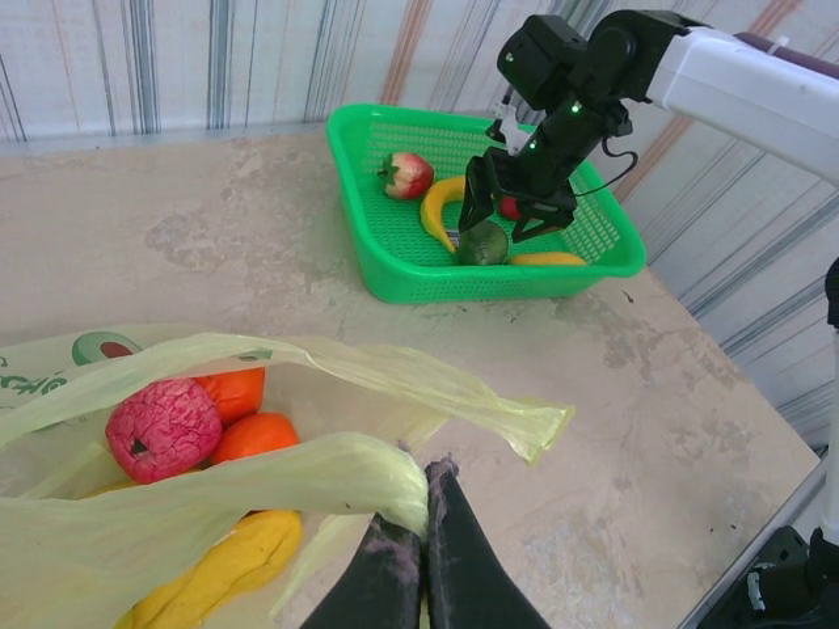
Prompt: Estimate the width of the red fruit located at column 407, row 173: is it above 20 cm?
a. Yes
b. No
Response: b

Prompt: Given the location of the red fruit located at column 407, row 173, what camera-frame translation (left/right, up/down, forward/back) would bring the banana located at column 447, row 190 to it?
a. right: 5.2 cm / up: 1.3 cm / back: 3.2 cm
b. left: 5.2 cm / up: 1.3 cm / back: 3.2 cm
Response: b

